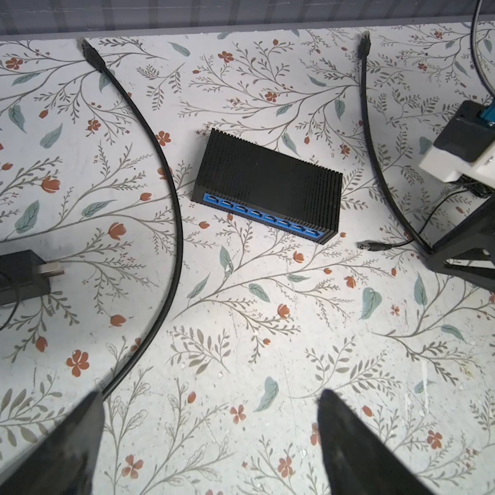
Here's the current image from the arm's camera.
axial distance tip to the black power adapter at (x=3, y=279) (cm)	10.3
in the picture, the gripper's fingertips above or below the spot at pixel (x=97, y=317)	below
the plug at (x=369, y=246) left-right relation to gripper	right
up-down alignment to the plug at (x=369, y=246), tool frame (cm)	down 4.1
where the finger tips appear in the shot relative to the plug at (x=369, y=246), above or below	below
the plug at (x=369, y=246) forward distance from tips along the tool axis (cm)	19.4
